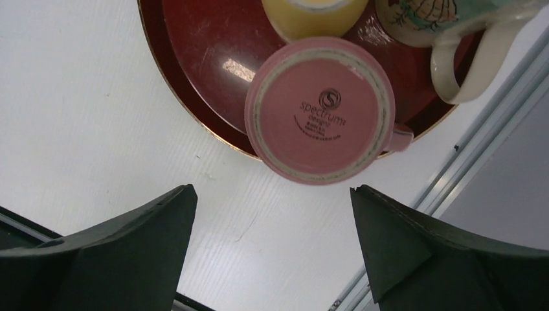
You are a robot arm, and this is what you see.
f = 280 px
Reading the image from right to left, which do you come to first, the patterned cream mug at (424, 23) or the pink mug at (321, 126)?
the patterned cream mug
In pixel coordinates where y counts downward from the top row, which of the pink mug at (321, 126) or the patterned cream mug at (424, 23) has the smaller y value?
the patterned cream mug
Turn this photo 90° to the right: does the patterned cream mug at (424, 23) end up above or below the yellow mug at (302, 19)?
below
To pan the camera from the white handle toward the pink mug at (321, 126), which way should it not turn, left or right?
right
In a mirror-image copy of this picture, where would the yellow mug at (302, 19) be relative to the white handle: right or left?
right
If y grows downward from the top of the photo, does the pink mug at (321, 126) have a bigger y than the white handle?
yes
